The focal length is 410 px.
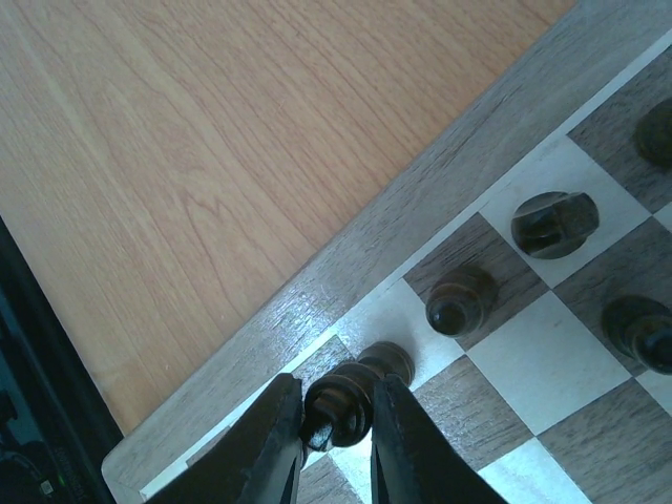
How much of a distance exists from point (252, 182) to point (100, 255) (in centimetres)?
10.4

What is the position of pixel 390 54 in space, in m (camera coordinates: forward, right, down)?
(0.155, 0.020, -0.075)

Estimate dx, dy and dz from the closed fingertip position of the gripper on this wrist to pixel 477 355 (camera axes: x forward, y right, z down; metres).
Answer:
(0.027, 0.041, -0.003)

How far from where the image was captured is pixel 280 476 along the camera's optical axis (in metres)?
0.076

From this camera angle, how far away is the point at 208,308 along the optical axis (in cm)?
19.4

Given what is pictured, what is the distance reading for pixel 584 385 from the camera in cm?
11.1

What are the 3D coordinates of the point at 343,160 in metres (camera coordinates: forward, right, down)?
(0.164, 0.003, -0.036)

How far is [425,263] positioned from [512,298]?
27 mm

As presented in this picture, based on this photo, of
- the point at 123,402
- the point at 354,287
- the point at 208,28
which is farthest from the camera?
the point at 123,402

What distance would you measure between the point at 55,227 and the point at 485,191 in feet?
0.773

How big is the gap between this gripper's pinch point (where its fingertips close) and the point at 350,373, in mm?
8

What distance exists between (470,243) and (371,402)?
0.057 metres

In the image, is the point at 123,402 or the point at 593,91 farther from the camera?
the point at 123,402

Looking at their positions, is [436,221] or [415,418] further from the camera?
[436,221]

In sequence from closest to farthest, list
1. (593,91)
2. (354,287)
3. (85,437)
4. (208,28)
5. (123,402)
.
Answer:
1. (593,91)
2. (354,287)
3. (208,28)
4. (123,402)
5. (85,437)

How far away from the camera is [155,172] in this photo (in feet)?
0.666

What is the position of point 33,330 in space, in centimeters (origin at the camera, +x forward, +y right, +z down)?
(25.5, -19.0, 4.9)

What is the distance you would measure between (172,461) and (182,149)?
0.140 metres

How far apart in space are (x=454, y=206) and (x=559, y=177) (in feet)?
0.095

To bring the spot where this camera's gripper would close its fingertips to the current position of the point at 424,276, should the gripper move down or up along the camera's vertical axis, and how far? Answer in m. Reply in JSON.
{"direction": "up", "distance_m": 0.026}

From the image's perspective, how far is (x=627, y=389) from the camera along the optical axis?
0.353 ft

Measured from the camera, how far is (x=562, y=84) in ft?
0.366

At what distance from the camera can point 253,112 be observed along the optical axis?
18.0 cm

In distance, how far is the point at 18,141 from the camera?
0.805 feet

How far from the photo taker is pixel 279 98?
174mm

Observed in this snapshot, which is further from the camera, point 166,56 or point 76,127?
point 76,127

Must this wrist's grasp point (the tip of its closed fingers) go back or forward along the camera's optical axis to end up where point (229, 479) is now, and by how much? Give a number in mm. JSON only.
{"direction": "back", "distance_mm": 44}
